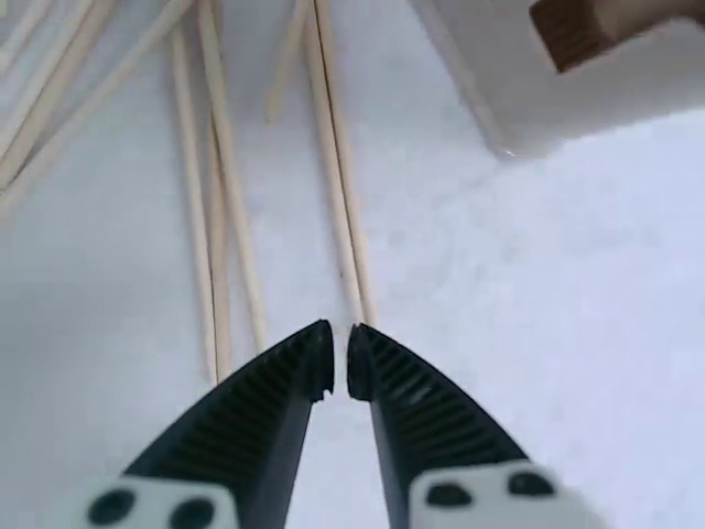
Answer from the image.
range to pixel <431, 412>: 9.6 cm.
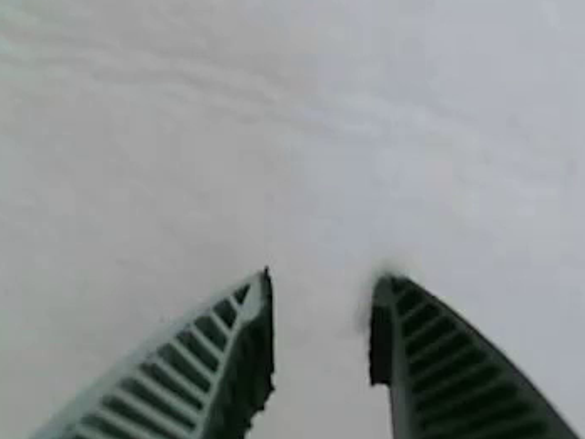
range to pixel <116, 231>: 20.4 cm.
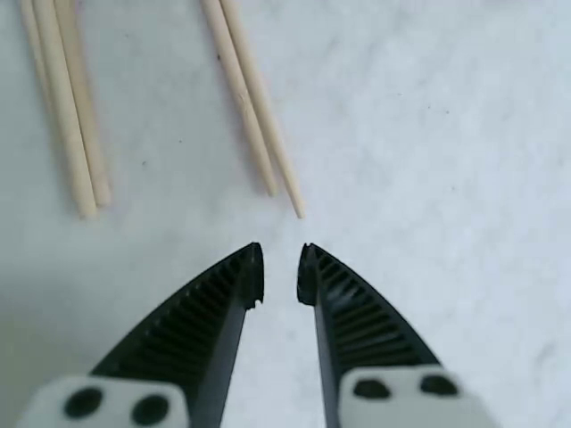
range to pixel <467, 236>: 18.4 cm.
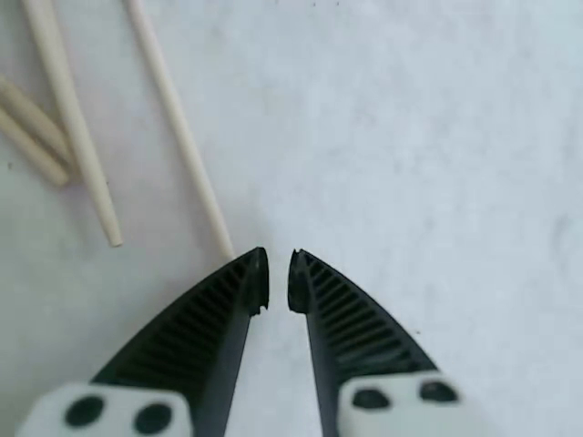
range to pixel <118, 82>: 14.4 cm.
